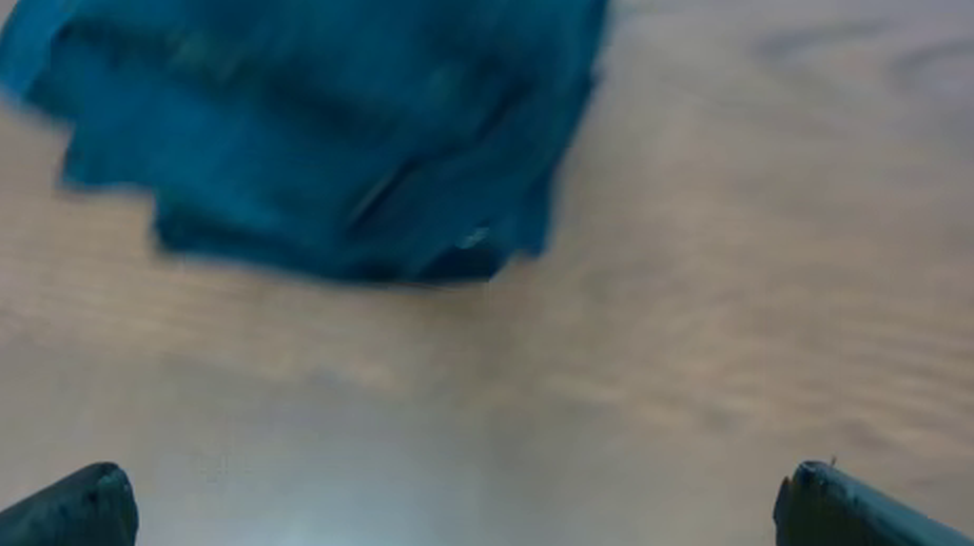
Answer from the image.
What 3D move, in the hand's own frame, puts the fingertips on the navy cloth near [302, 45]? 84mm to the left, 14mm up and 303mm forward to get there.
